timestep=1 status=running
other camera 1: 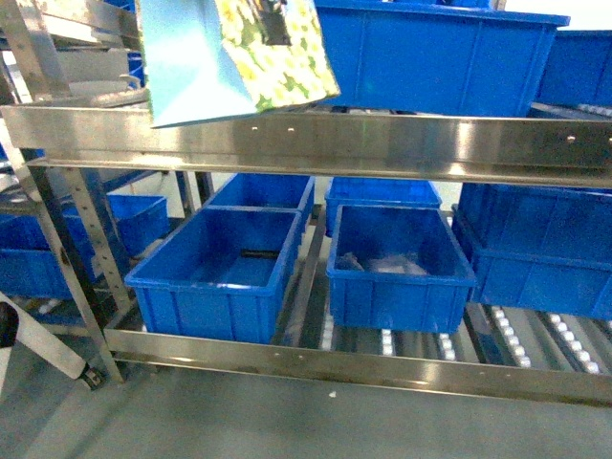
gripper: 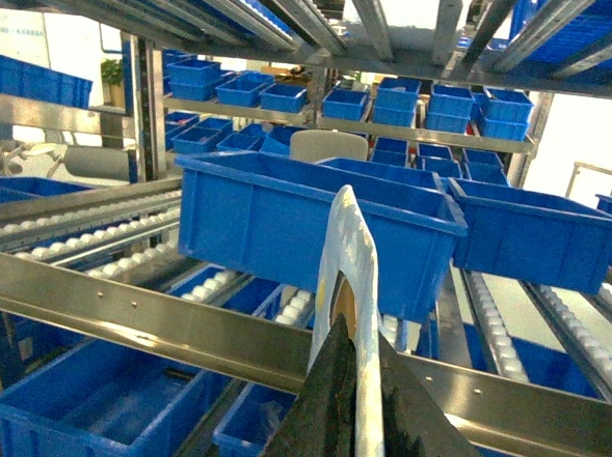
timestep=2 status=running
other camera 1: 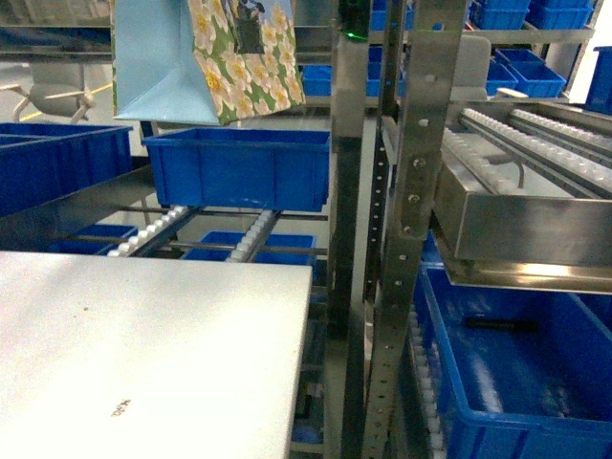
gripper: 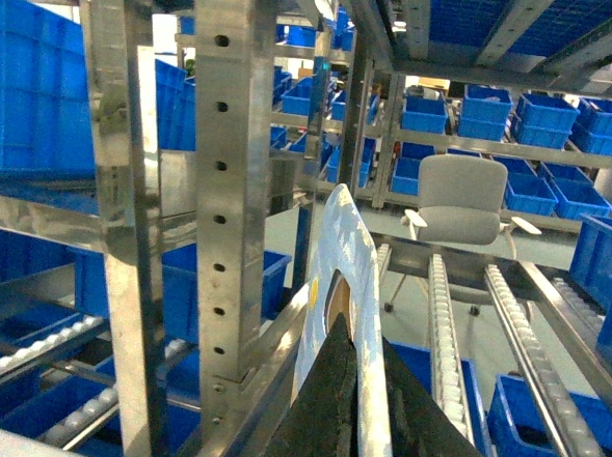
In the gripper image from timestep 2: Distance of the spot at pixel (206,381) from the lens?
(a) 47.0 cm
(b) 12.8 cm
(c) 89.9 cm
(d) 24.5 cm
a
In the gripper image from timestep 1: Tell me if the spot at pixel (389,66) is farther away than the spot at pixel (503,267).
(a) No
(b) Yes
b
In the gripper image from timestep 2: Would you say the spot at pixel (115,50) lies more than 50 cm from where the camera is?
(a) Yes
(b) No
b
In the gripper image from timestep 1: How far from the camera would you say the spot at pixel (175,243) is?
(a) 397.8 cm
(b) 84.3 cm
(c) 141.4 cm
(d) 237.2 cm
b
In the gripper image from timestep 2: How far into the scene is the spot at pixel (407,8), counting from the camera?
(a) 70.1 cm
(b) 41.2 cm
a
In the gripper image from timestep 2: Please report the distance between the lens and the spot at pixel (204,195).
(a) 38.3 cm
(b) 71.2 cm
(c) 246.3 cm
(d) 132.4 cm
a
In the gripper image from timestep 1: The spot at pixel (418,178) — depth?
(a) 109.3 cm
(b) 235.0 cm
a
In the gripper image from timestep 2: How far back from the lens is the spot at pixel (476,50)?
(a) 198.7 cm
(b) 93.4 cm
b
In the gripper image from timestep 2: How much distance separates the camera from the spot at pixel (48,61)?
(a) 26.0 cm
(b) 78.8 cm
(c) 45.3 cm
c
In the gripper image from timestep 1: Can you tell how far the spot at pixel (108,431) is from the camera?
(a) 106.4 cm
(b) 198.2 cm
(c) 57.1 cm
a
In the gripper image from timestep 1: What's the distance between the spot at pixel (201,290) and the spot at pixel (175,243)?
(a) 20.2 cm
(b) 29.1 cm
a
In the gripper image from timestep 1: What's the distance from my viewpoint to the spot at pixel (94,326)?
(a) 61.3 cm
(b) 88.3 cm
a
